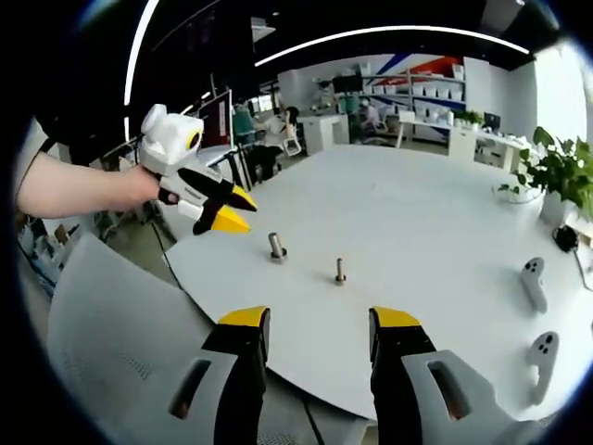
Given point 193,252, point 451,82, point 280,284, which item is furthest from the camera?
point 451,82

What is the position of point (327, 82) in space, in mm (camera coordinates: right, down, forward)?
(443, -3869, 4400)

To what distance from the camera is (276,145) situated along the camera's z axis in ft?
8.30

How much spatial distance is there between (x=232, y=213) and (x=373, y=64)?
19.270 ft

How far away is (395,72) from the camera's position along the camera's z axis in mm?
3670

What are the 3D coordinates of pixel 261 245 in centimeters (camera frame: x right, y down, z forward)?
(-11.9, 5.4, 46.0)

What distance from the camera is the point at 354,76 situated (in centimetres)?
312.6

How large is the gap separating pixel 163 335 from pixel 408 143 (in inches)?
196.97

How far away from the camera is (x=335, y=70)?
14.285ft

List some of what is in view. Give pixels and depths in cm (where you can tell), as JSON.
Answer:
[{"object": "stud", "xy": [340, 272], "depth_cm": 32.7}, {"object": "grey mesh chair", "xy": [111, 352]}]

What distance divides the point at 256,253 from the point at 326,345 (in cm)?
26.5

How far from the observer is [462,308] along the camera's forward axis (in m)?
0.23

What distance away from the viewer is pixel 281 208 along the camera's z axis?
59.9 centimetres

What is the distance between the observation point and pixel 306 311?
11.72 inches

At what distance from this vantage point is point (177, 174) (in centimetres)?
19.9

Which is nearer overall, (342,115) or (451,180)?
(451,180)

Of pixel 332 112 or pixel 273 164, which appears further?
pixel 332 112

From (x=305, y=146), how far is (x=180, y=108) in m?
4.01
